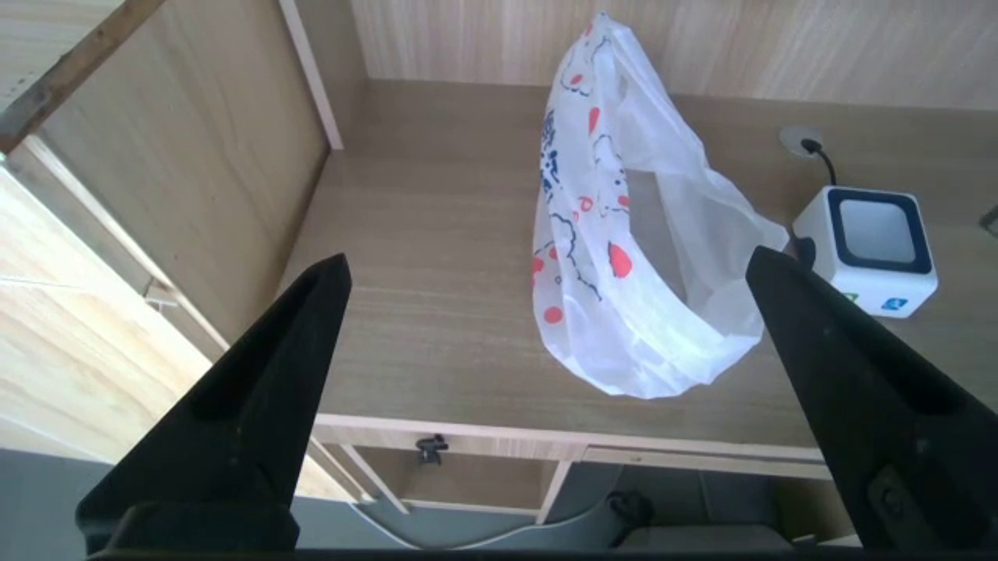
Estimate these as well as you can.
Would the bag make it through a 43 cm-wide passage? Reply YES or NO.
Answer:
YES
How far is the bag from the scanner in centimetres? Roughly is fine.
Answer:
27 cm
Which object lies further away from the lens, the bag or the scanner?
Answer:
the scanner
